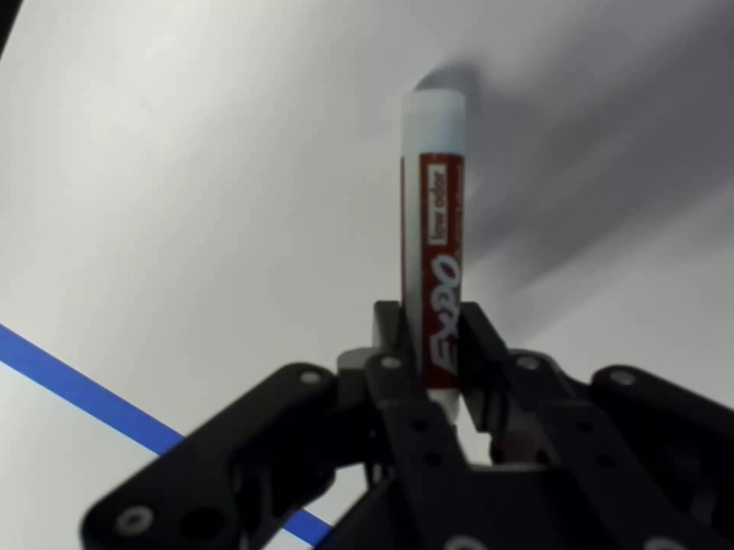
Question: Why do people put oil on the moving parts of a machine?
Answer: Oil reduces friction so the parts move smoothly and wear out more slowly.

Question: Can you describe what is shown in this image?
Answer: A black gripper is holding a white and red Expo marker above a white surface with a blue stripe on it.

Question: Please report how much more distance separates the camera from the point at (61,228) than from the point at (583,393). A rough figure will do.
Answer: 0.08 m

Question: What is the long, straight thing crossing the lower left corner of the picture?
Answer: It is a blue stripe on the white surface.

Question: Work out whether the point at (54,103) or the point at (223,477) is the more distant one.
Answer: The point at (54,103)

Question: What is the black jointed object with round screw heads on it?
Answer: It is a robotic gripper.

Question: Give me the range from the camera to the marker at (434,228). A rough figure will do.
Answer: 0.15 m

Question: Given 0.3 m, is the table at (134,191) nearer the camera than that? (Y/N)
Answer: Y

